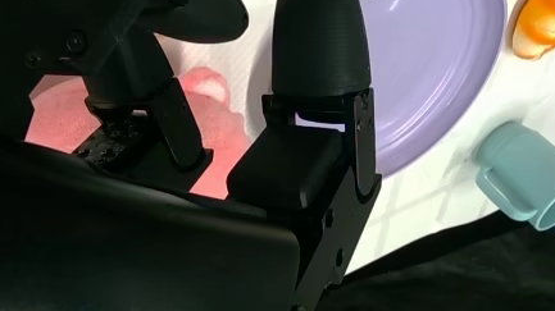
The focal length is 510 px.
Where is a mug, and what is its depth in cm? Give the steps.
Position in the image: (536, 183)
Endpoints: (503, 211), (552, 145)
Apparent size = √((552 - 503)² + (211 - 145)²) = 82 px
Actual size ≈ 8.4 cm
Distance from the camera = focal length · actual size / apparent size = 510 · 8.4 / 82 = 52.2 cm
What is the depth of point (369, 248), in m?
0.564
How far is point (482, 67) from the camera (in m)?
0.401
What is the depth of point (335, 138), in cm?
12.1
